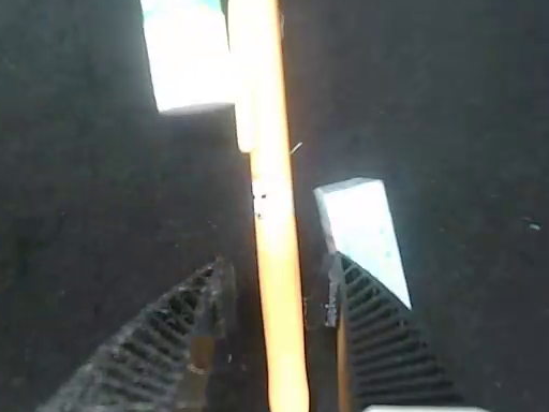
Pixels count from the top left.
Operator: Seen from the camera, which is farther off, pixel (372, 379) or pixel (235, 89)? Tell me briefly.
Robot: Probably pixel (235, 89).
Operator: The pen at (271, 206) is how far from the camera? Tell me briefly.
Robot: 13.2 centimetres, roughly.
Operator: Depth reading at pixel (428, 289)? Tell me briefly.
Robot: Approximately 15.2 centimetres.
